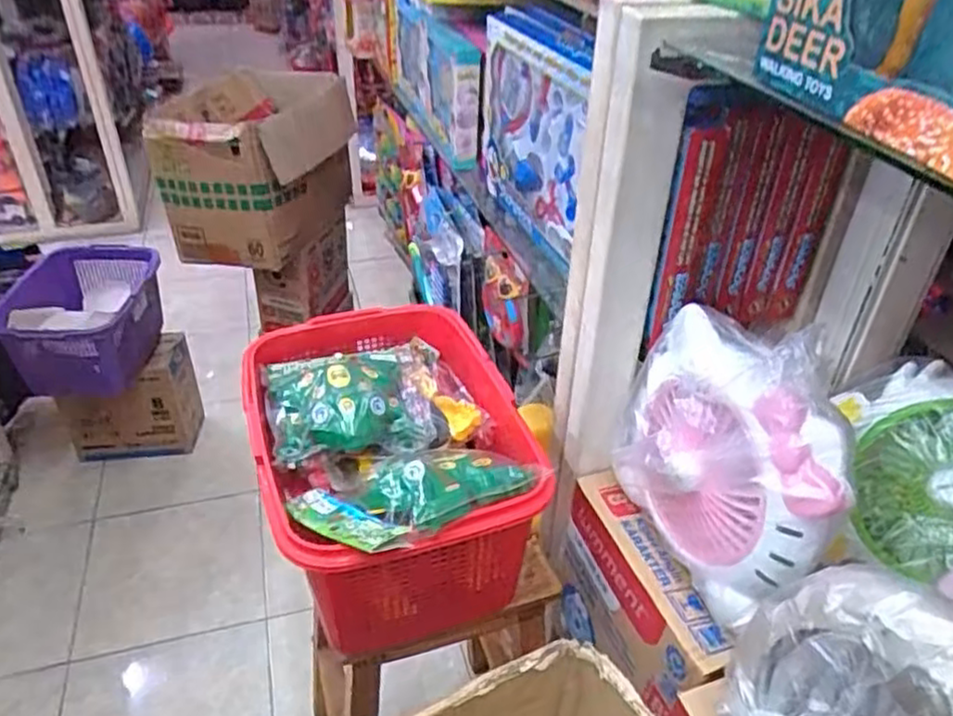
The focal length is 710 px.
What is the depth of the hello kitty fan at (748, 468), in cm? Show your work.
Endpoints: (733, 318), (733, 636)
True span ~ 30.0 cm
Apparent span = 636 - 318 = 318 px
Distance from the camera = focal length * true span / apparent span = 710 * 30.0 / 318 = 67.0 cm
